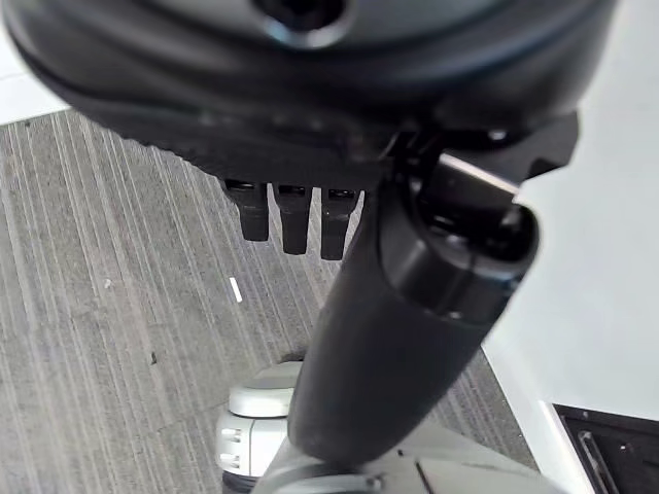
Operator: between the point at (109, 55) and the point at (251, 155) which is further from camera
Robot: the point at (251, 155)
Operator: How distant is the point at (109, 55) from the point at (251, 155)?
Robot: 2.6 centimetres
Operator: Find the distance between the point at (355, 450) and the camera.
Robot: 8.5 centimetres
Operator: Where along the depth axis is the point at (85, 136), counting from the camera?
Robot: 62.5 centimetres
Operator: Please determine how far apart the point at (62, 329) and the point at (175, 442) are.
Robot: 28.2 centimetres
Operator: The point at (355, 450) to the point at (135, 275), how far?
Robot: 63.7 centimetres
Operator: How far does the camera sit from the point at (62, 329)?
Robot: 55.1 centimetres
